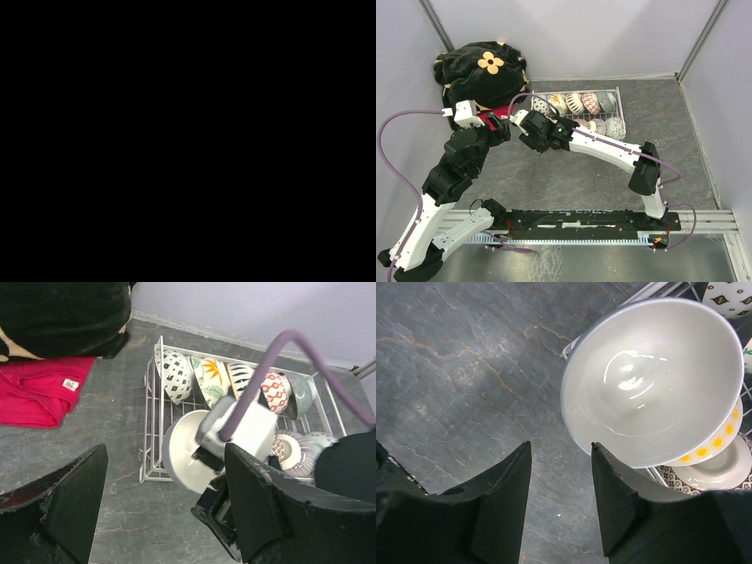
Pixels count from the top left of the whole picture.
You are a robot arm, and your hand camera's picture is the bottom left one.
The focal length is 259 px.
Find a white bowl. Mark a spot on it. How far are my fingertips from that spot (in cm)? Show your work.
Where the fingertips would meet: pixel (164, 449), depth ≈ 14.9 cm
White bowl: pixel (181, 452), depth ≈ 34.9 cm
Forward = object depth − fingertip depth = 34.9 − 14.9 = 20.0 cm
Right of the fingertips ≈ 2.0 cm
Down from the fingertips ≈ 3.1 cm
Straight-line distance = √(forward² + right² + down²) = √(20.0² + 2.0² + 3.1²) = 20.3 cm
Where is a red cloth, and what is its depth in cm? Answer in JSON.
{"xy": [26, 389], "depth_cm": 48.3}
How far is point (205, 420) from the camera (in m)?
0.180
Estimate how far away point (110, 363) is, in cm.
59.8
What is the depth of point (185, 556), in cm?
45.4
